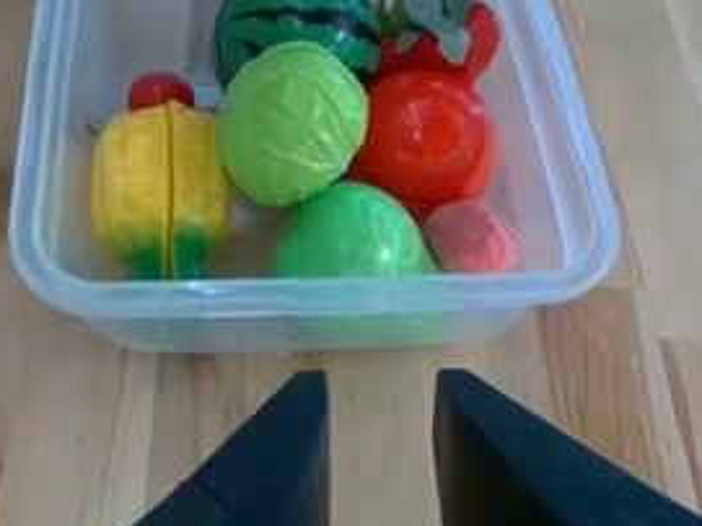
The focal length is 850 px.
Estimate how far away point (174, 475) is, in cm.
26.3
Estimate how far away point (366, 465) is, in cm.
27.2
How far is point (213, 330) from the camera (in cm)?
26.5
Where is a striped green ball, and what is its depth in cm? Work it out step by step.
Location: (294, 16)
Edges: (215, 23), (375, 17)
Apparent size = sqrt((375 - 215)^2 + (23 - 17)^2) = 160 px
Actual size: about 5.8 cm
Depth = focal length * actual size / apparent size = 850 * 5.8 / 160 = 30.8 cm
